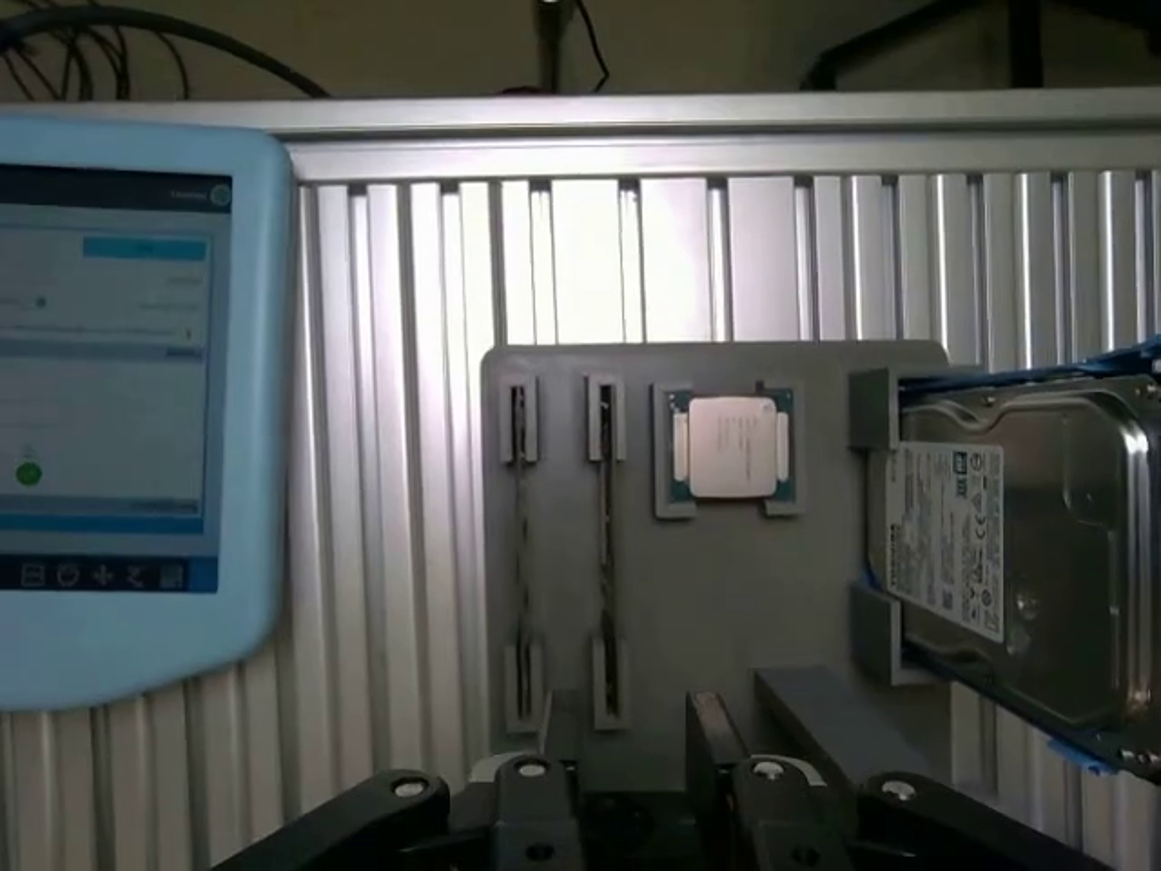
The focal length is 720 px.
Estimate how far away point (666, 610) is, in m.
0.313
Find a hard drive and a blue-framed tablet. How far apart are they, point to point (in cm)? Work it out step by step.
Hard drive: pixel (1018, 490), depth: about 21.1 cm
Blue-framed tablet: pixel (147, 254), depth: about 27.9 cm
Gap across the image: about 31.4 cm
Depth gap = 27.9 - 21.1 = 6.8 cm
Distance = sqrt(gap across the image^2 + depth gap^2) = sqrt(31.4^2 + 6.8^2) = 32.1 cm
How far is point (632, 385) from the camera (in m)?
0.311
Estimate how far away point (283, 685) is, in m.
0.315
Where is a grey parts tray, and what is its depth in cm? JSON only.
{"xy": [731, 588], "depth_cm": 31.4}
